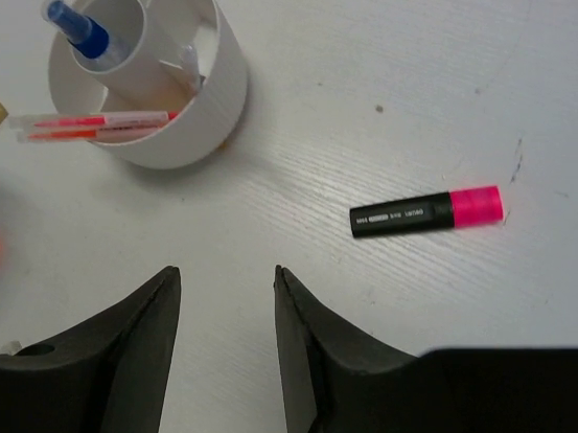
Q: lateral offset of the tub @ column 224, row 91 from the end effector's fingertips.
Left: 10 mm
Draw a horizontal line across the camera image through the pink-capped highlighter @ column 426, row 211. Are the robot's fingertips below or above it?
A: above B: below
B
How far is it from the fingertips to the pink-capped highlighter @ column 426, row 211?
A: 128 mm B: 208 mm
B
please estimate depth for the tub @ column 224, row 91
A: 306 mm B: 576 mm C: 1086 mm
A
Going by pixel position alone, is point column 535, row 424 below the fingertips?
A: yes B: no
A
